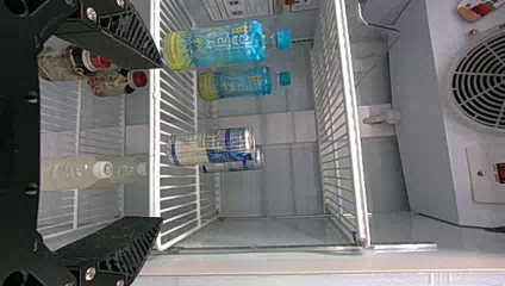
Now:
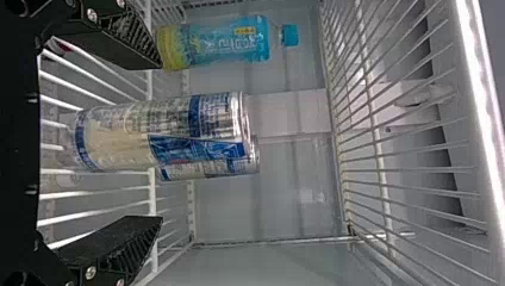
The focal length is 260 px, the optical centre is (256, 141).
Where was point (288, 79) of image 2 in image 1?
[288, 103]
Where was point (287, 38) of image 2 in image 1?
[283, 81]
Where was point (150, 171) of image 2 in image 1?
[196, 166]
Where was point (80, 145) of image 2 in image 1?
[173, 153]
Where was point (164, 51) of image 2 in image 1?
[204, 89]
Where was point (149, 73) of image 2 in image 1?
[195, 105]
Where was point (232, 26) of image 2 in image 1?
[247, 75]
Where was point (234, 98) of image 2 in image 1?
[246, 131]
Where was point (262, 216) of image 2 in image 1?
[267, 199]
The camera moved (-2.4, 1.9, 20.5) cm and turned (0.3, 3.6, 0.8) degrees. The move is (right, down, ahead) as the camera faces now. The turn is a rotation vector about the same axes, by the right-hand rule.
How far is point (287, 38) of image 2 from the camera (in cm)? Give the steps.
In image 1: (283, 81)
Lens distortion: small
Corrected for the turn = (283, 81) rotated by (-0.3, -3.6, -0.8) degrees = (266, 82)
Disparity in y = 82 - 38 = 44 px
Pixels from centre = 82 - 141 = -59 px
Depth = (focal length * move down - pixels from centre * move ahead) / disparity = (260 * 1.9 - (-59) * 20.5) / 44 = (494 - (-1209.5)) / 44 = 1703.5 / 44 = 38.7 cm
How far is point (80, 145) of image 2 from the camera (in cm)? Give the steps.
In image 1: (173, 153)
Lens distortion: small
Corrected for the turn = (173, 153) rotated by (-0.3, -3.6, -0.8) degrees = (155, 156)
Disparity in x = 155 - 80 = 75 px
Pixels from centre = 155 - 256 = -101 px
Depth = (focal length * move right - pixels from centre * move ahead) / disparity = (260 * (-2.4) - (-101) * 20.5) / 75 = (-624 - (-2070.5)) / 75 = 1446.5 / 75 = 19.3 cm
